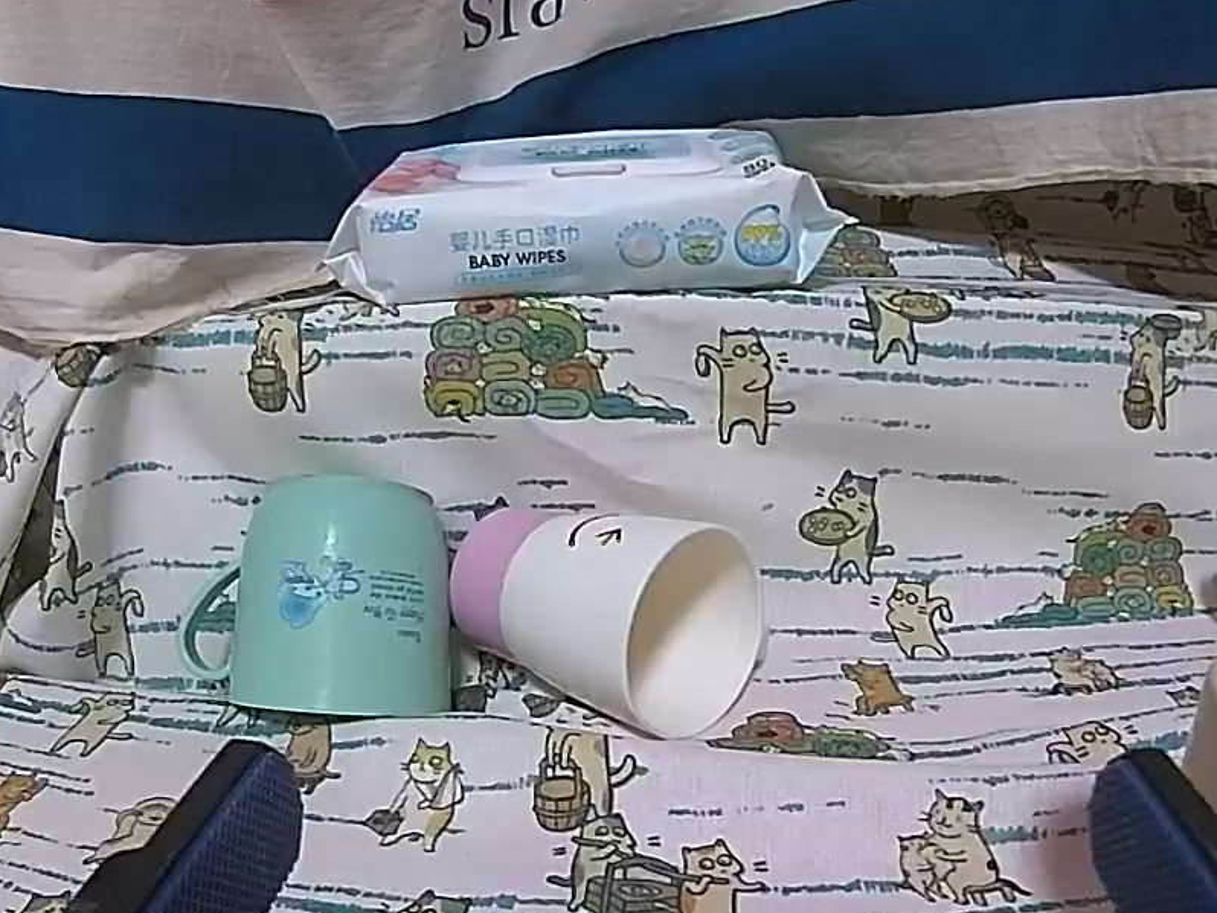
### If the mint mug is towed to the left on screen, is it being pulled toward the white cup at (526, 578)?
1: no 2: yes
1

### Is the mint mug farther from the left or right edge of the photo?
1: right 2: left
1

